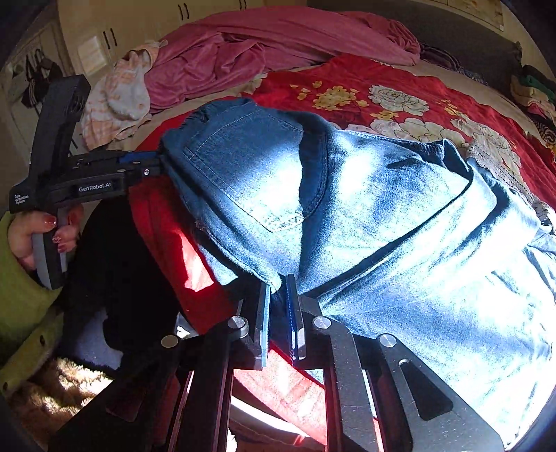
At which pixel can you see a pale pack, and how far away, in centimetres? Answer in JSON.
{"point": null, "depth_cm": null}
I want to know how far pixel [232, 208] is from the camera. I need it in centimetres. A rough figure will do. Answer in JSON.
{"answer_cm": 14}
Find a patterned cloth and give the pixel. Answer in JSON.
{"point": [118, 101]}
